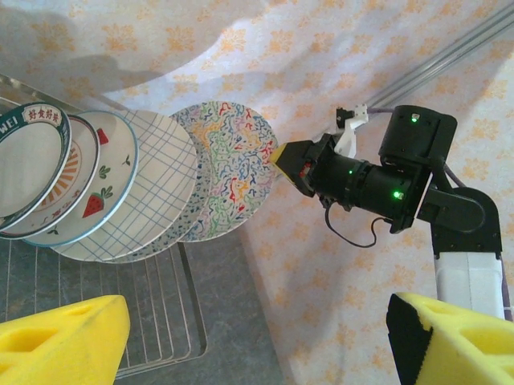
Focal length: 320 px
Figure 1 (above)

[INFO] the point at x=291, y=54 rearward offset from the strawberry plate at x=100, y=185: 8.4 inches.
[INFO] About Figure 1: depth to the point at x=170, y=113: 26.2 inches.
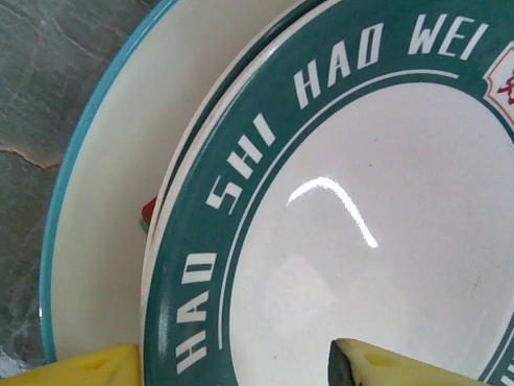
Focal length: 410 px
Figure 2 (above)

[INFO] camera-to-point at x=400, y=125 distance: 5.3 inches.
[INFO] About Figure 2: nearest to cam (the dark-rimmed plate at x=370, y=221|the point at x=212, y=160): The point at x=212, y=160.
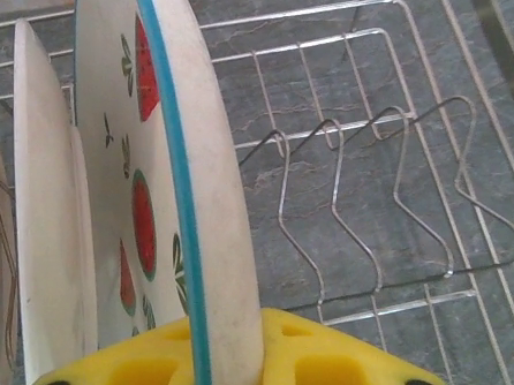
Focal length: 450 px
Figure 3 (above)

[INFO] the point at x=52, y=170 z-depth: 4.9 inches.
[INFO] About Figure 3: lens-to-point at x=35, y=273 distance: 4.2 inches.
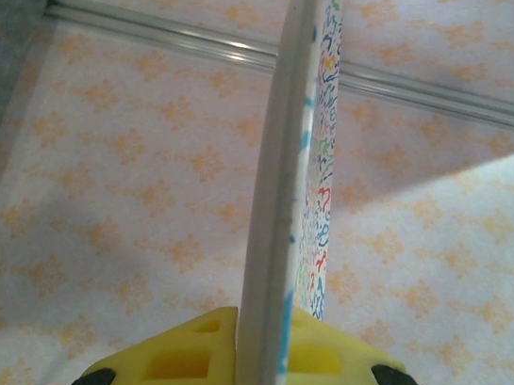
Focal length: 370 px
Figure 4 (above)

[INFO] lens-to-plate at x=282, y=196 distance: 2.7 inches.
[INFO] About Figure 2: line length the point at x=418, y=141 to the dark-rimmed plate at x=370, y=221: 1.2 inches.
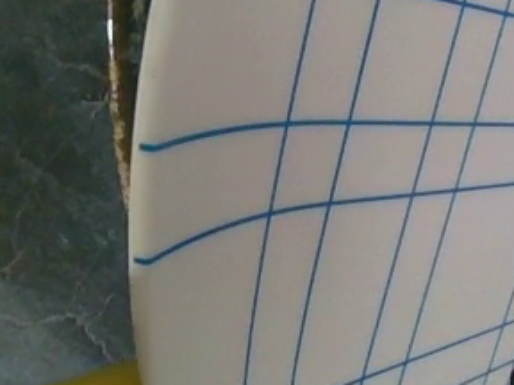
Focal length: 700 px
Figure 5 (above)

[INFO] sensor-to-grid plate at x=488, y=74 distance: 5.0 inches.
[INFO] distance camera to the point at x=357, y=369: 5.1 inches.
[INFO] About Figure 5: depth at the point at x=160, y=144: 3.2 inches.
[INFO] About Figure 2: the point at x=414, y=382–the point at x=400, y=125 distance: 3.4 inches.
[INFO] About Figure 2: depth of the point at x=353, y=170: 5.1 inches.
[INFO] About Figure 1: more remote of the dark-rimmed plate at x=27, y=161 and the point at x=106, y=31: The point at x=106, y=31.
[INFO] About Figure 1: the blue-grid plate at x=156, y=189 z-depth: 17.8 inches.
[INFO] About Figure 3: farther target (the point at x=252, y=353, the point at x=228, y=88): The point at x=228, y=88.
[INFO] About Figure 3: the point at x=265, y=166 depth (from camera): 11.6 inches.
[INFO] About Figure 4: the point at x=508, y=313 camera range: 23.4 inches.
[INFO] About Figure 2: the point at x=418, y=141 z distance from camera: 5.6 inches.
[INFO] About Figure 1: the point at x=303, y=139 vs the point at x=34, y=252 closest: The point at x=34, y=252.
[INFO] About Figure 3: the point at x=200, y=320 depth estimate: 2.5 inches.
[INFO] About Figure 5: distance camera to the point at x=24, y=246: 4.4 inches.
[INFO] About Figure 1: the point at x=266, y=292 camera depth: 35.3 inches.
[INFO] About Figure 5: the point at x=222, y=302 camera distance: 3.8 inches.
